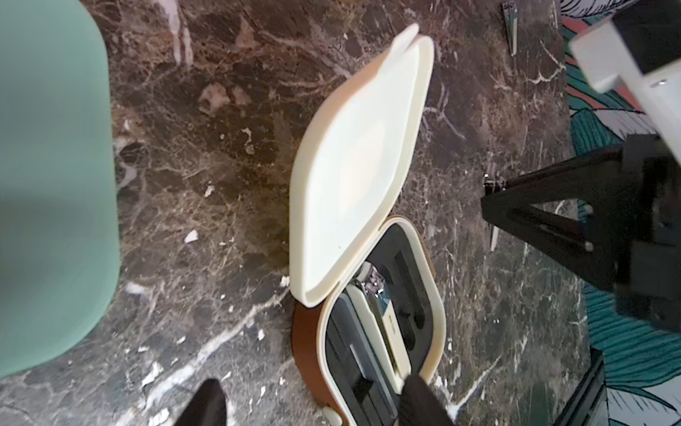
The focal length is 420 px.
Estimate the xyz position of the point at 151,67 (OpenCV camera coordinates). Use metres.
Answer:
(-0.078, -0.056, 0.160)

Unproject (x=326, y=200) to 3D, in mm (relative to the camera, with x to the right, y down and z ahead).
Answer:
(-6, -5, 157)

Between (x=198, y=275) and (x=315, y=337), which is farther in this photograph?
(x=315, y=337)

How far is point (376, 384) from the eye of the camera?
0.831ft

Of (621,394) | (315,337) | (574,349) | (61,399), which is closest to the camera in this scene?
(61,399)

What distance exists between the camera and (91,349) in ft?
0.49

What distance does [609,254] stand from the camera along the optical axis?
24.0cm

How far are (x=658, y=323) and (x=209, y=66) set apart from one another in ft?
0.80

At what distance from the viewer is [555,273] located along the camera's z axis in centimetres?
56.2

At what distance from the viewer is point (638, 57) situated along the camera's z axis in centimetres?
20.6

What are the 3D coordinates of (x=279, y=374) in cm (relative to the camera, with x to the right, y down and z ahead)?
(-3.1, 7.4, 21.7)

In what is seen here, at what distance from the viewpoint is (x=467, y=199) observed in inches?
14.90

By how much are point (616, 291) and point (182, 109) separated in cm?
23.5

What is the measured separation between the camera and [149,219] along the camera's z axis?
0.533 feet

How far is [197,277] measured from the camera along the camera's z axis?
0.587ft

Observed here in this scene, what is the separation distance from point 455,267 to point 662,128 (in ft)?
0.59

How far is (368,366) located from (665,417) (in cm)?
67.0

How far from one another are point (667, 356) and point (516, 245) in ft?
1.29

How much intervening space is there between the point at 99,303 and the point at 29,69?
0.07m

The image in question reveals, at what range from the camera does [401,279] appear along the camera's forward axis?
27.6 centimetres

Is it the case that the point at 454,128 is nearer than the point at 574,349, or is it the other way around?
the point at 454,128

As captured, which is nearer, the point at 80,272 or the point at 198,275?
the point at 80,272

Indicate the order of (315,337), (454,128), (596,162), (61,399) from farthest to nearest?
(454,128) → (596,162) → (315,337) → (61,399)
